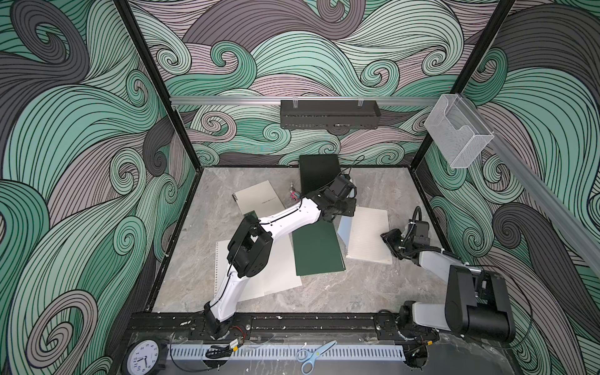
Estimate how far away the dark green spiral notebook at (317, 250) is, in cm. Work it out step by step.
True size: about 19.0 cm
Edge pixels: (294, 252), (340, 247)
Apparent size = sqrt((340 - 294)^2 + (252 - 247)^2) = 46 px
Focal length: about 230 px
Depth = focal length * true size / apparent size = 230 * 19.0 / 46 = 95.0 cm
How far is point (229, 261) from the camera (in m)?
0.573
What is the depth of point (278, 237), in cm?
55.5
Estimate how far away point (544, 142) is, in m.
0.623
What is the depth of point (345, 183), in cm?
68.0
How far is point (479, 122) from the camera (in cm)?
79.1
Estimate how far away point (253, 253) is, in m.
0.518
